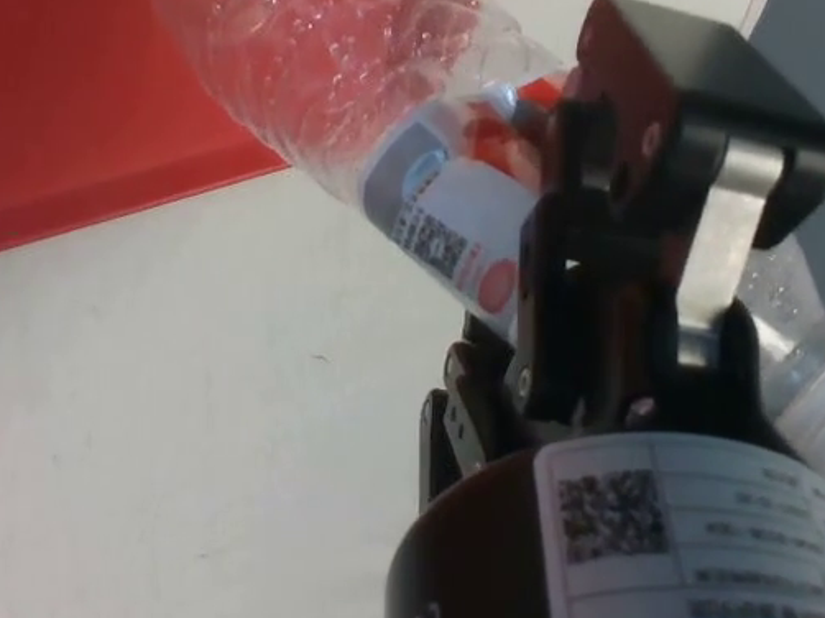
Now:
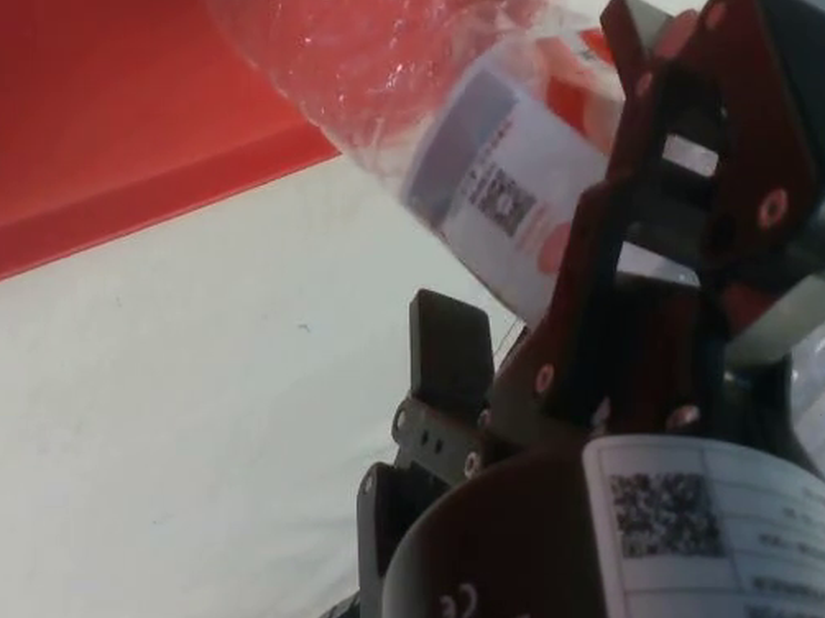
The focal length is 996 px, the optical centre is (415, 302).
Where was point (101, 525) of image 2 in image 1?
[140, 549]
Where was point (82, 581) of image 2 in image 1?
[136, 610]
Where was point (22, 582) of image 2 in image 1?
[67, 600]
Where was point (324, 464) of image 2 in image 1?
[394, 517]
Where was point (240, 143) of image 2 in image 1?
[180, 157]
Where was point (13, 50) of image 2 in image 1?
out of view
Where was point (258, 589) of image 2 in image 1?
out of view
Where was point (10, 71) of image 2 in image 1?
out of view
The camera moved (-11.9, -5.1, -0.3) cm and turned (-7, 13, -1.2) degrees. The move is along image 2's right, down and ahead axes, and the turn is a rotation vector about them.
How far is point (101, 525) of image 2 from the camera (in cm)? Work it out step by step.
Match in image 1: (140, 549)
Lens distortion: small
Corrected for the turn = (140, 549) rotated by (7, -13, 1.2) degrees = (-119, 431)
Shift in x = -119 − 101 = -220 px
Pixels from centre = -119 − 415 = -534 px
Depth = (focal length × move right − pixels from centre × move ahead) / shift = (996 × (-11.9) − (-534) × (-0.3)) / (-220) = (-11852.4 − 160.2) / (-220) = -12012.6 / (-220) = 54.6 cm
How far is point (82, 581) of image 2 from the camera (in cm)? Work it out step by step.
Match in image 1: (136, 610)
Lens distortion: small
Corrected for the turn = (136, 610) rotated by (7, -13, 1.2) degrees = (-122, 494)
Shift in x = -122 − 82 = -204 px
Pixels from centre = -122 − 415 = -537 px
Depth = (focal length × move right − pixels from centre × move ahead) / shift = (996 × (-11.9) − (-537) × (-0.3)) / (-204) = (-11852.4 − 161.1) / (-204) = -12013.5 / (-204) = 58.9 cm
